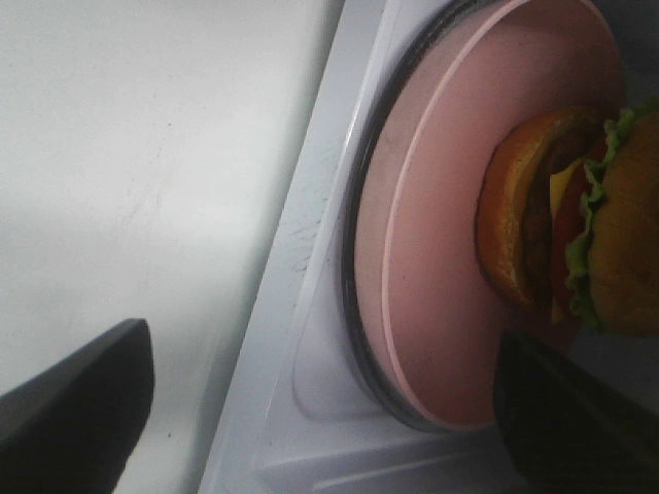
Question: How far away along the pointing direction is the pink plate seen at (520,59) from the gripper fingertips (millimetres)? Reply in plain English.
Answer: Counting only the direction the gripper points, the pink plate seen at (520,59) is ahead of the jaw tips by 148 mm.

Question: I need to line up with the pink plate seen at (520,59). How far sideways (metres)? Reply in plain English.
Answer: The left/right gap between the gripper fingers and the pink plate seen at (520,59) measures 0.091 m to the right.

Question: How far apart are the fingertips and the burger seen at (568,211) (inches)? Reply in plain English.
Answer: Straight-line range from the fingertips to the burger seen at (568,211): 5.5 in.

